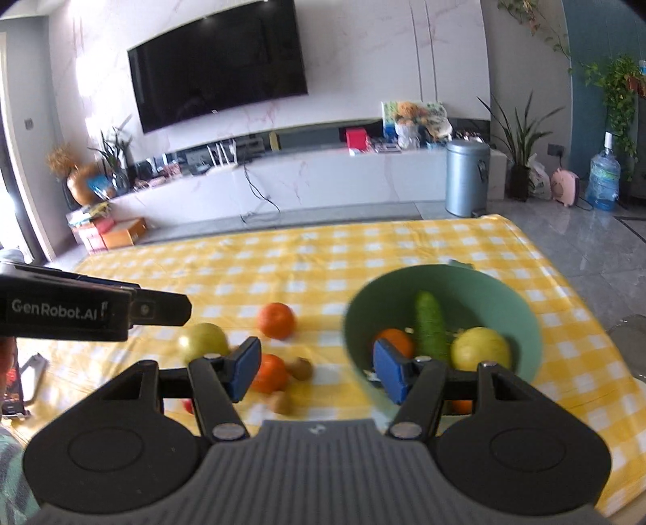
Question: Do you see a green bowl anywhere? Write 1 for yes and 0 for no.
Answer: 1

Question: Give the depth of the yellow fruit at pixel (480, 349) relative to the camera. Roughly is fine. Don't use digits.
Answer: Twenty-five centimetres.

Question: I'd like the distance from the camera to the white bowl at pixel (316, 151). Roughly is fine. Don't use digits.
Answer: No white bowl in this image.

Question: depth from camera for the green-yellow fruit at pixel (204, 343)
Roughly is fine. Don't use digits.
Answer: Thirty-two centimetres.

